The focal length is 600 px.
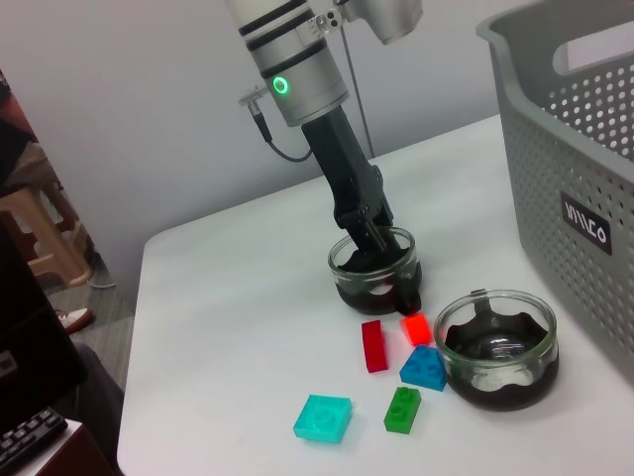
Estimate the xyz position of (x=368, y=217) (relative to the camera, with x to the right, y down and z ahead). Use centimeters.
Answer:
(3.6, -1.8, 48.4)

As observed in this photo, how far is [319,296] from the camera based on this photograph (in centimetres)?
55.5

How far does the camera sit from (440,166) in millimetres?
715

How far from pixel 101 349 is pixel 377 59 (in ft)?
4.18

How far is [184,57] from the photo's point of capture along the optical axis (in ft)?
2.35

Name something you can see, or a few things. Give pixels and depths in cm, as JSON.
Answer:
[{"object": "keyboard", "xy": [25, 436], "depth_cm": 74.1}, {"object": "plain grey wall", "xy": [130, 110], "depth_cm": 72.8}, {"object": "wooden stool", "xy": [45, 233], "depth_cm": 198.8}, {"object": "white tabletop", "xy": [229, 298], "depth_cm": 59.3}, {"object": "dark cabinet", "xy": [30, 347], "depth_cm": 67.6}, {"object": "shoe", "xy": [72, 319], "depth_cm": 183.2}]

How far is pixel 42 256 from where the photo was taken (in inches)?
83.98

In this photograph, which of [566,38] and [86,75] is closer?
[566,38]

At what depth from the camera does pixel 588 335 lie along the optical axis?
422mm

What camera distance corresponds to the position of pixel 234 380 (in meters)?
0.49

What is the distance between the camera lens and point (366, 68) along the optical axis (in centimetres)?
78.3

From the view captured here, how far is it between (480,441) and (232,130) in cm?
52.0

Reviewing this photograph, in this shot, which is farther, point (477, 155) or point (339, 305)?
point (477, 155)

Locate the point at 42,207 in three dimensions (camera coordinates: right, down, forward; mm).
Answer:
(-922, -106, 1985)

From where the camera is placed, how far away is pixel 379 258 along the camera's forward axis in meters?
0.50

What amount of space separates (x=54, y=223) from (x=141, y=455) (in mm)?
1962

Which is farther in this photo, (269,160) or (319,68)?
(269,160)

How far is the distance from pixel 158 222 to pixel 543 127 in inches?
21.81
